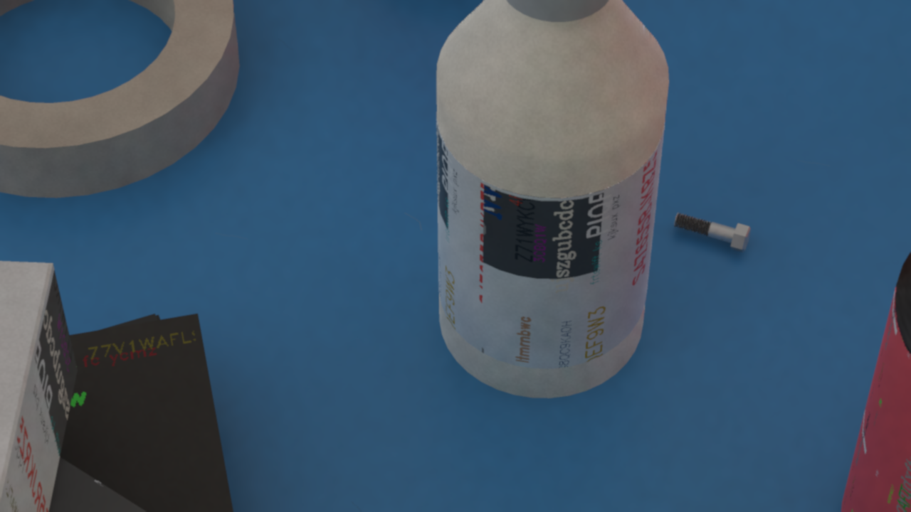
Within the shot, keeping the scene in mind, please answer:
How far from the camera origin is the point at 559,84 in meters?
0.564

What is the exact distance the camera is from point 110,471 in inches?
23.43

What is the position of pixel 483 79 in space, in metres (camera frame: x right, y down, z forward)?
(0.007, -0.046, 0.572)

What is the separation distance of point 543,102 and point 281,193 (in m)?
0.162

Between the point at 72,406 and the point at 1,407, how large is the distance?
8.1 centimetres

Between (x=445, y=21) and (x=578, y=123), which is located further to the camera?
(x=445, y=21)

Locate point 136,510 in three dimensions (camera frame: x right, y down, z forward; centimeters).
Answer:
(-8.3, 6.6, 56.6)

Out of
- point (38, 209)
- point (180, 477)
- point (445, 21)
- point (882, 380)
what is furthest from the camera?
point (445, 21)

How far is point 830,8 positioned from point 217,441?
28.7cm

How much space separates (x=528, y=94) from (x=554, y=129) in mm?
11

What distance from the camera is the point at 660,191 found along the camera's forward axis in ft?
2.316

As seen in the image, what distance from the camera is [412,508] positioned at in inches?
24.77

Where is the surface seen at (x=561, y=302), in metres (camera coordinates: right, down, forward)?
(0.030, 0.013, 0.618)

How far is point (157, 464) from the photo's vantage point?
0.597 m

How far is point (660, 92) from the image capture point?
583 millimetres

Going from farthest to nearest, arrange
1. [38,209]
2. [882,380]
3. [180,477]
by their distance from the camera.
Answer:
[38,209] → [180,477] → [882,380]

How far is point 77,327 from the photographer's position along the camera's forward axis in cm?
67.1

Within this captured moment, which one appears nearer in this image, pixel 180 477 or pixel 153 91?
pixel 180 477

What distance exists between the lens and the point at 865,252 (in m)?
0.690

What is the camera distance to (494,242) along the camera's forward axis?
0.604 meters

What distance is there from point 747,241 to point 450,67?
148 mm

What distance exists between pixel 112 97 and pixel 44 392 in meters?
0.169

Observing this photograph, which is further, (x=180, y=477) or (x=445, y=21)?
(x=445, y=21)
